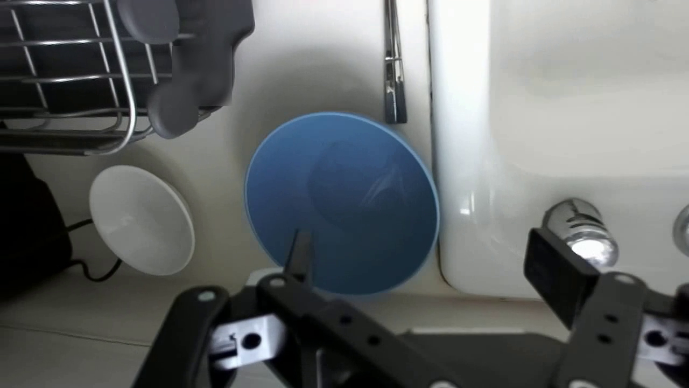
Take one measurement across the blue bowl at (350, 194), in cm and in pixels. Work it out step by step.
Actual span ≈ 17.1 cm
Opposite edges: (256, 152), (430, 252)
Span in the image = √((430 - 256)² + (252 - 152)²) = 201 px
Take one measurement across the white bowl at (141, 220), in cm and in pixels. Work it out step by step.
Actual span ≈ 13.8 cm
Opposite edges: (98, 174), (187, 264)
Span in the image = √((187 - 98)² + (264 - 174)²) = 127 px
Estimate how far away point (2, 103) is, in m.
0.400
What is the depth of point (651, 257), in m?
0.328
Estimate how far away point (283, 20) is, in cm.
34.3
